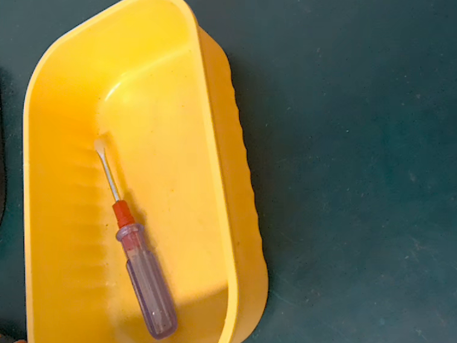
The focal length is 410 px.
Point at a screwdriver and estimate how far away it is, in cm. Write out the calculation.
Position in the image: (143, 268)
Endpoints: (99, 138), (167, 336)
Apparent size = √((167 - 99)² + (336 - 138)²) = 209 px
True size ≈ 17.0 cm
Distance from the camera = focal length × true size / apparent size = 410 × 17.0 / 209 = 33.3 cm
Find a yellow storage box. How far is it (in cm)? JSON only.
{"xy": [131, 80], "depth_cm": 37.0}
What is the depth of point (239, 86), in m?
0.33
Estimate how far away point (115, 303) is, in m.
0.33
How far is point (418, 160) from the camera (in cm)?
26.6
